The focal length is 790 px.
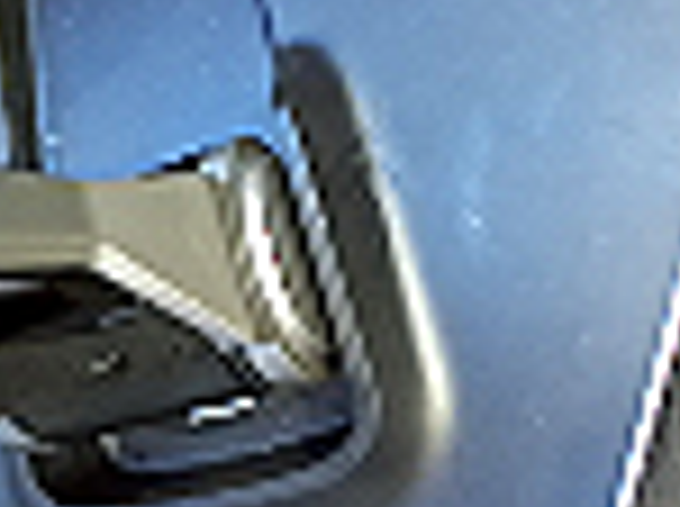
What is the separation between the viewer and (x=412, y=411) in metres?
0.41

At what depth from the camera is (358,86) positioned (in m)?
0.44

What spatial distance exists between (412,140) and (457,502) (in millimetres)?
186

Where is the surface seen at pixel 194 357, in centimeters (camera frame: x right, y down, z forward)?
(-6.3, 4.5, 33.6)

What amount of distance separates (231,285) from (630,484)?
0.20 metres

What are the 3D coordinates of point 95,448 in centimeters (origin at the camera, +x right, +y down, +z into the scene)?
(-15.7, 12.5, 49.6)

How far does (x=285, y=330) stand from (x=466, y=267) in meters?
0.10

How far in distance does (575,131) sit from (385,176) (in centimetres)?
9.7

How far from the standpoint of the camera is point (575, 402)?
15.46 inches

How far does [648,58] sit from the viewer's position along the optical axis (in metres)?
0.40

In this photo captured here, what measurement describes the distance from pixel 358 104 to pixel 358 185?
4.6cm

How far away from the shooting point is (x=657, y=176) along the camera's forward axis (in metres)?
0.39

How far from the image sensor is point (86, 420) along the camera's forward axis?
0.41 metres

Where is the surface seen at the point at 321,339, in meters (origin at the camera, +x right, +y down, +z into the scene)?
(-0.010, 0.043, 0.396)

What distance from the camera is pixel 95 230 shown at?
0.28m

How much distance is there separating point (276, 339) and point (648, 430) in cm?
17.3

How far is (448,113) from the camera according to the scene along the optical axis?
42.7 centimetres

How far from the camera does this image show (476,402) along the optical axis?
0.41 m
